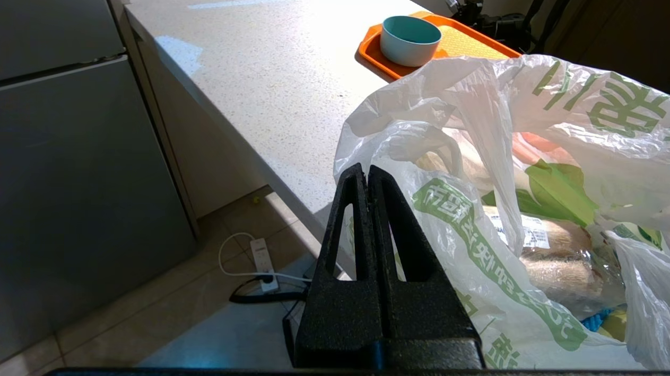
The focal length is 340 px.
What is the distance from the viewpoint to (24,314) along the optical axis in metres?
0.884

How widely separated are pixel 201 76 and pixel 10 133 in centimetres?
37.6

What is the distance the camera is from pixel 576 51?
91.14 inches

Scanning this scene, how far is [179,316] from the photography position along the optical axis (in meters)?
1.090

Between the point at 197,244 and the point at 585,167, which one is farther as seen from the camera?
the point at 197,244

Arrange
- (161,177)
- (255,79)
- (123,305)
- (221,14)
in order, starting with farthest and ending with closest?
(123,305) → (161,177) → (221,14) → (255,79)

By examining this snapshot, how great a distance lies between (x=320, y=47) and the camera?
25.39 inches

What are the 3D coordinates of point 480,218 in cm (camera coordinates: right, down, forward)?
(12.0, 2.5, 28.0)

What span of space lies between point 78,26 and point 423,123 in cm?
61.2

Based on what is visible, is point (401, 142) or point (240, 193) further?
point (240, 193)

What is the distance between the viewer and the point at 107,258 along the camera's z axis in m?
0.950

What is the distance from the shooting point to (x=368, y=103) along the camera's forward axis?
0.997ft

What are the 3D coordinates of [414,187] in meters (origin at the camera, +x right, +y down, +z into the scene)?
(0.069, -0.001, 0.294)

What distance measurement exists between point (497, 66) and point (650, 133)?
16.6 centimetres

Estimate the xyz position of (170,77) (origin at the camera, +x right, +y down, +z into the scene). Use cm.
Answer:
(-38.3, -25.9, 79.8)

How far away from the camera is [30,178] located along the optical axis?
67.8 cm

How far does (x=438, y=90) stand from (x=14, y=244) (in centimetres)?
92.6

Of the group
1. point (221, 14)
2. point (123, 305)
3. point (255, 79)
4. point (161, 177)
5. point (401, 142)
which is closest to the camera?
point (401, 142)

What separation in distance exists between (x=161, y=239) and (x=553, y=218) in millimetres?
1034

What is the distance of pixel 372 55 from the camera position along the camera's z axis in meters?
0.636

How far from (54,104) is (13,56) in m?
0.096

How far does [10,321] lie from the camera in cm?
87.4

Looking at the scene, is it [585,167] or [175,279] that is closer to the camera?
[585,167]
